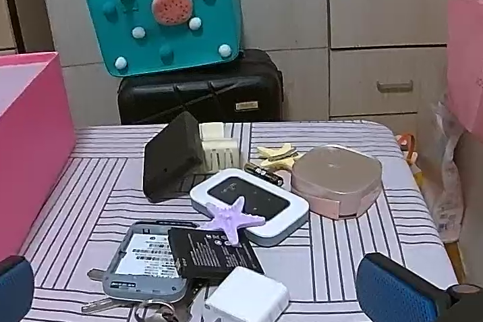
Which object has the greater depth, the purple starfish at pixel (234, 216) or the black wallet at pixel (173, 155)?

The black wallet.

